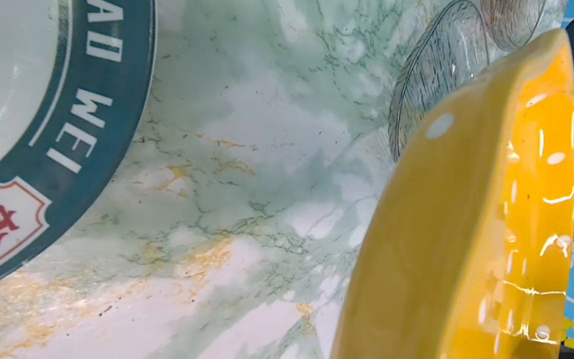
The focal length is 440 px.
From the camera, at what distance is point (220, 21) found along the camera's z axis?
8.58 inches

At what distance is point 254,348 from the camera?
285 millimetres

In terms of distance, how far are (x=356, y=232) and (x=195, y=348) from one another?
151 millimetres

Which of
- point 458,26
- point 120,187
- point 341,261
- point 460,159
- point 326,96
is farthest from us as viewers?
point 458,26

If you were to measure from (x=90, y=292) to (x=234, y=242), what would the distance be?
0.256ft

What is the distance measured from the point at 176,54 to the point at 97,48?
3.6cm

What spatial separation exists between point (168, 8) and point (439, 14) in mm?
237

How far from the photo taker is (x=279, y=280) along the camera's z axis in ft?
0.948

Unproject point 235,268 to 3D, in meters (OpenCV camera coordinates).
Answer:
(-0.028, 0.050, 0.259)

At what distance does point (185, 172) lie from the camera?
8.69 inches

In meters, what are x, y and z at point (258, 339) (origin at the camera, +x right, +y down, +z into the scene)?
(-0.017, 0.100, 0.287)

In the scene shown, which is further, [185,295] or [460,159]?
[185,295]

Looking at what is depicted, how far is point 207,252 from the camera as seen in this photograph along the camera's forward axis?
241 mm

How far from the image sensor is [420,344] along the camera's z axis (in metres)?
0.062

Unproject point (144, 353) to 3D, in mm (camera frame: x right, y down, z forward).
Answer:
(-71, 84, 226)

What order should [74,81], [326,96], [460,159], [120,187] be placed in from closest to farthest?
1. [460,159]
2. [74,81]
3. [120,187]
4. [326,96]

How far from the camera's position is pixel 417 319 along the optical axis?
64 millimetres

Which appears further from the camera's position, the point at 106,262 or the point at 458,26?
the point at 458,26

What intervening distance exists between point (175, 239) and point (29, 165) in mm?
72

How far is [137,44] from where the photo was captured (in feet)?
0.597

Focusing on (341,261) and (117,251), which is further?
(341,261)

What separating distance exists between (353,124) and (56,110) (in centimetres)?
18.7

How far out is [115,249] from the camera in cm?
20.4
